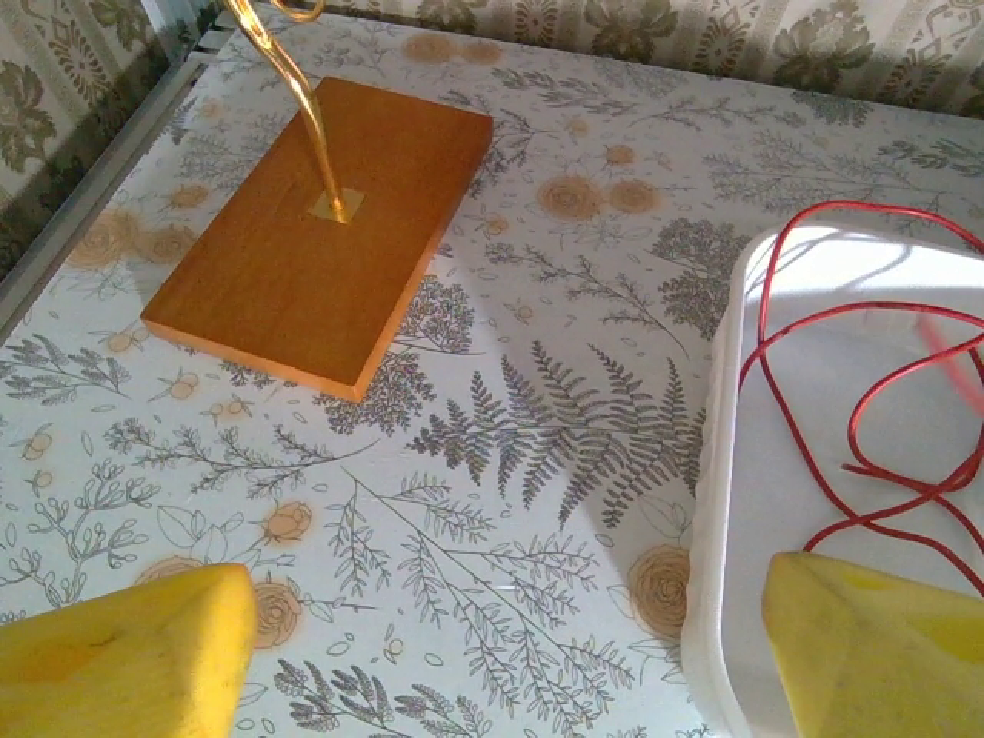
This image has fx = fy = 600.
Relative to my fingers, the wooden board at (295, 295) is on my left.
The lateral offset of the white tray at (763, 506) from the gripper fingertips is 12 centimetres to the right.
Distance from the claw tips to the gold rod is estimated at 26 centimetres.
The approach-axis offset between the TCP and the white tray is 15 centimetres.
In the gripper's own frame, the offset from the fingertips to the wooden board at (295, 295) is 11 centimetres to the left, 3 centimetres down and 23 centimetres forward.
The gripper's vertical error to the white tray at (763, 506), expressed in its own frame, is 11 centimetres down.
